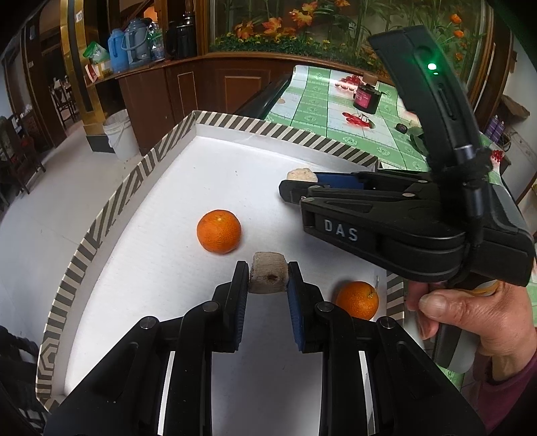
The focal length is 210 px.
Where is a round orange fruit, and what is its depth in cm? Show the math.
Location: (218, 227)
Opposite edges: (196, 231), (241, 231)
Size in the image = 241 - 196 = 45 px
Real size: about 3.1 cm
Distance = focal length * real size / size in the image = 210 * 3.1 / 45 = 14.5 cm
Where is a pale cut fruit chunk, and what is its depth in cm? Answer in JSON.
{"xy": [269, 276], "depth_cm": 10.9}
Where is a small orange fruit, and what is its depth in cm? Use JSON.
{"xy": [356, 297], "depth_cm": 11.7}
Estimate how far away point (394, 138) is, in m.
0.32
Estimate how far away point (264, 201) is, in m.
0.19
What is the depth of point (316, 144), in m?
0.21
